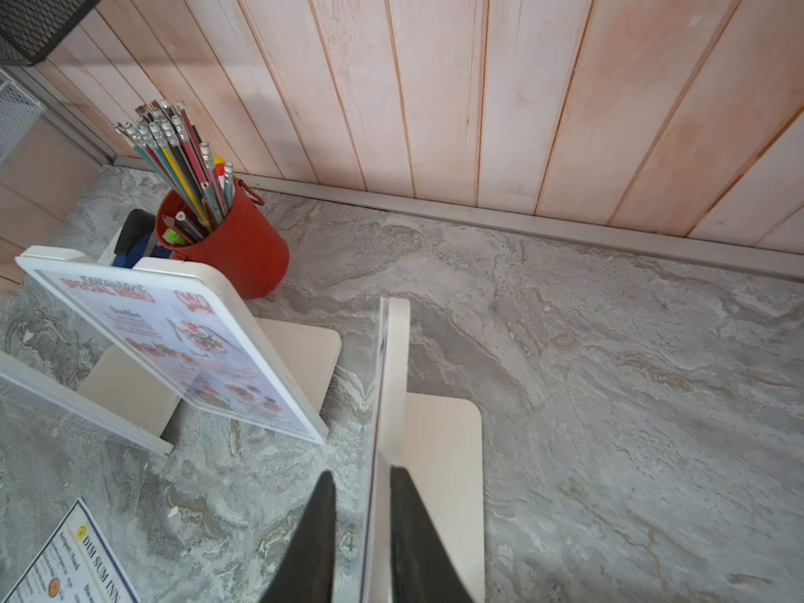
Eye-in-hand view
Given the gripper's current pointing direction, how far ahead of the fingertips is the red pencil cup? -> Around 0.277 m.
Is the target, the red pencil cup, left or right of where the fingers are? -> Left.
